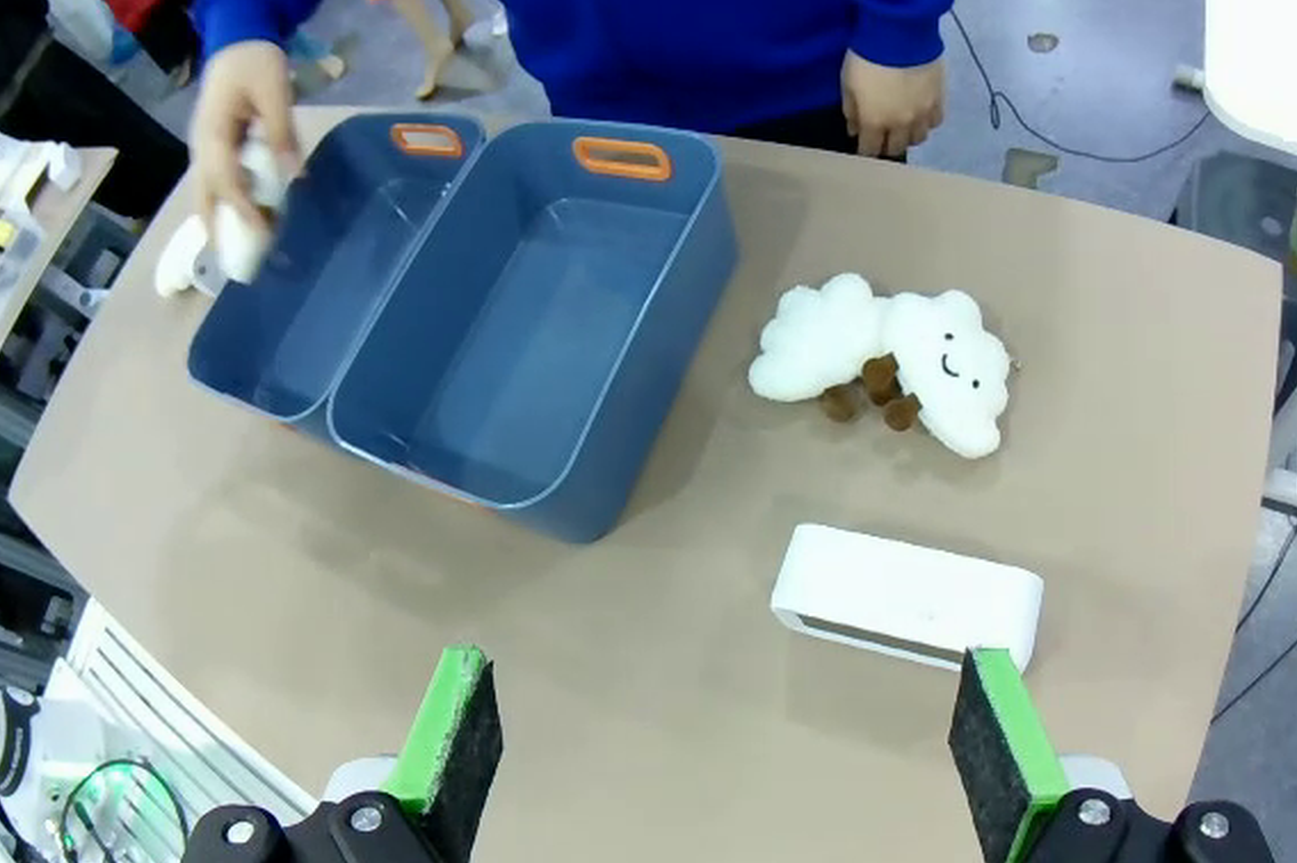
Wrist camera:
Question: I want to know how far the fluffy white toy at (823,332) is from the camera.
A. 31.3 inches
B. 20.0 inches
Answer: B

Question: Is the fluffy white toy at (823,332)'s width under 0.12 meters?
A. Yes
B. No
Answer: A

